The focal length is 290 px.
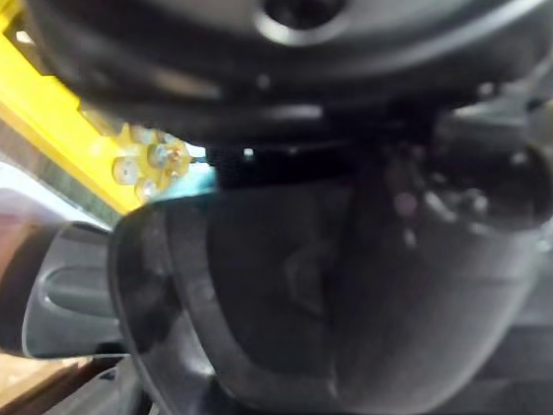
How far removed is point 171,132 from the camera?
2.58 inches

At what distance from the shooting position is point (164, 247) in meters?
0.075

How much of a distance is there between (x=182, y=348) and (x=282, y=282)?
36mm

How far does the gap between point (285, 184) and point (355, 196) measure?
1.7 centimetres

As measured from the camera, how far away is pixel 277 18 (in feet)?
0.163

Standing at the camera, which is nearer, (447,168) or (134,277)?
(447,168)

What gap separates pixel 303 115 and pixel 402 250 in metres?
0.032

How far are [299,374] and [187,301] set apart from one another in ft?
0.113

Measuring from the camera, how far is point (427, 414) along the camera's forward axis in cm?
7.5

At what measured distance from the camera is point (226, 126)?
0.063 meters

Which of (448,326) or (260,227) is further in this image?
(260,227)

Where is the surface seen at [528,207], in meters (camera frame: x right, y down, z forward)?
(0.037, 0.000, 0.042)

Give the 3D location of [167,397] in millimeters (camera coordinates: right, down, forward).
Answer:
(-29, 51, 79)

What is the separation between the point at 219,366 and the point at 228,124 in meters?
0.061

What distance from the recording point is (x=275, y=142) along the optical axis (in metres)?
0.069

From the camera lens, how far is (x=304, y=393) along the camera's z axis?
0.252ft

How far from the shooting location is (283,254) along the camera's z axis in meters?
0.070

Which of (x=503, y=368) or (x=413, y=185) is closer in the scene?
(x=413, y=185)

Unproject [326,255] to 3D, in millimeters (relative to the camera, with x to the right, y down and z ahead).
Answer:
(11, 11, 67)

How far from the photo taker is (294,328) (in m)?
0.072

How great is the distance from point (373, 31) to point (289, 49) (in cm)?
1.4
